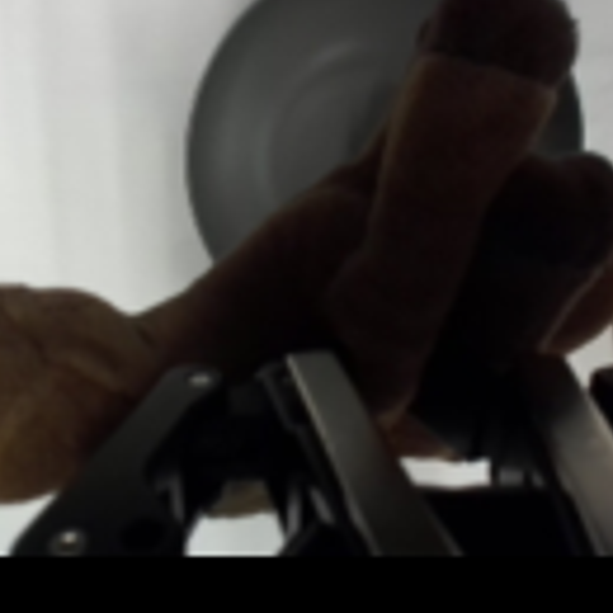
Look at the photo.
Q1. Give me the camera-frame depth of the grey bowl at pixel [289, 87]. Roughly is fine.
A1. 29 centimetres.

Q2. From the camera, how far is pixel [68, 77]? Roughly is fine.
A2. 29 centimetres.

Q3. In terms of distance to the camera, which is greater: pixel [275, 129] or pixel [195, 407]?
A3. Pixel [275, 129].

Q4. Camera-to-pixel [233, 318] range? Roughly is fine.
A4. 13 centimetres.

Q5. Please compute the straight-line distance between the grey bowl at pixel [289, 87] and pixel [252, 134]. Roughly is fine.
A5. 3 centimetres.

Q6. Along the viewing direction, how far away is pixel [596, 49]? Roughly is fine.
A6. 30 centimetres.

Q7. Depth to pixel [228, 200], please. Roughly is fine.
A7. 29 centimetres.

